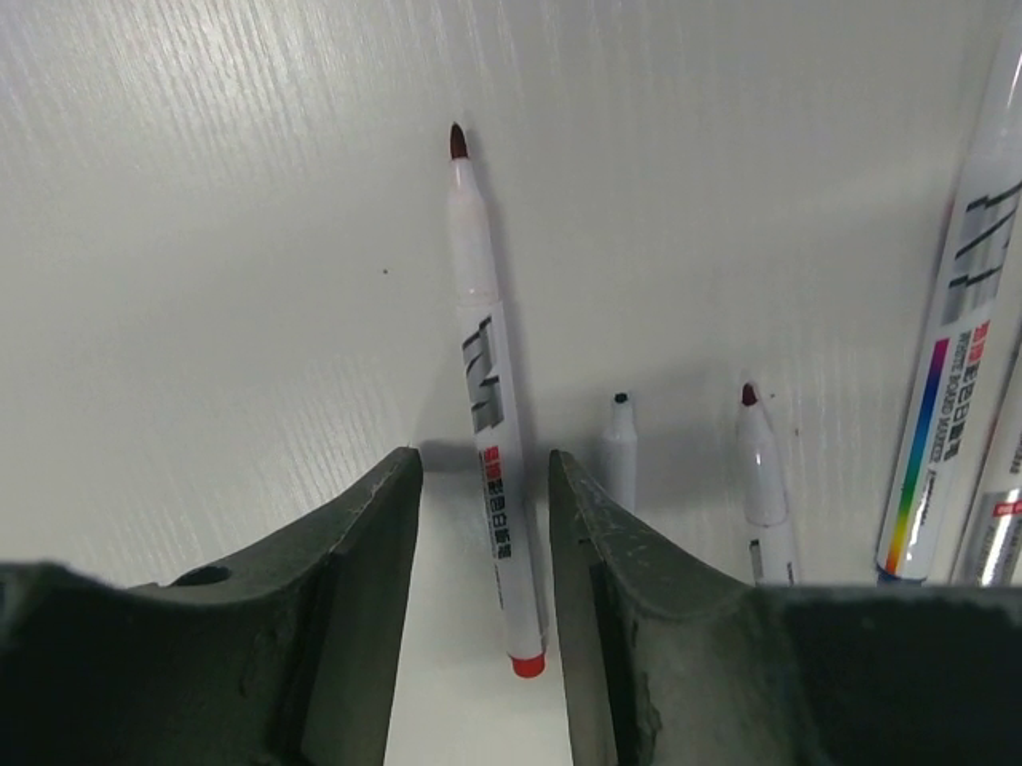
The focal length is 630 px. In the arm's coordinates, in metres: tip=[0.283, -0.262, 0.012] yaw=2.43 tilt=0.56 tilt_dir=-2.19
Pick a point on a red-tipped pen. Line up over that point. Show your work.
Red-tipped pen: at (484, 383)
Where the gripper would land: (514, 466)
Error right in the picture ~ -0.007 m
Error up in the picture ~ 0.022 m
Picture right, in the arm's axes = (cos(yaw), sin(yaw)) = (cos(2.43), sin(2.43)) = (-0.757, 0.653)
Picture up, in the arm's axes = (-sin(yaw), cos(yaw)) = (-0.653, -0.757)
Move = error right * picture right + error up * picture up = -0.007 * (-0.757, 0.653) + 0.022 * (-0.653, -0.757) = (-0.009, -0.021) m
Target = tip + move = (0.283, -0.262) + (-0.009, -0.021) = (0.274, -0.283) m
Distance to move = sqrt((-0.009)**2 + (-0.021)**2) = 0.023 m
Lined up to begin with (within 0.02 m)? 0.023 >= 0.02, so no
